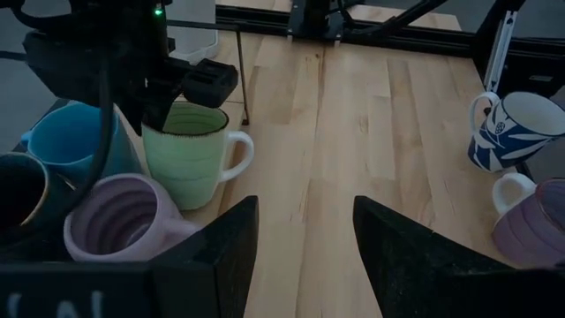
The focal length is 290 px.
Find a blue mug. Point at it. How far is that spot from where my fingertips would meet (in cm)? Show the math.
Where the fingertips would meet: pixel (310, 211), depth ~ 11.0 cm
Blue mug: pixel (523, 124), depth ~ 37.9 cm
Ahead = object depth - fingertip depth = 37.9 - 11.0 = 26.9 cm
Right of the fingertips ~ 31.0 cm
Down from the fingertips ~ -6.8 cm
Total distance = sqrt(ahead**2 + right**2 + down**2) = sqrt(26.9**2 + 31.0**2 + (-6.8)**2) = 41.6 cm
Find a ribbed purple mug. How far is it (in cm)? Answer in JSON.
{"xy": [126, 224], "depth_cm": 28.8}
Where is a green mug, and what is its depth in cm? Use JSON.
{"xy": [187, 147], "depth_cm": 27.9}
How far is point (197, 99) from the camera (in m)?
0.238
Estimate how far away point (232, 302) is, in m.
0.072
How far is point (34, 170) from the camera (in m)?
0.266
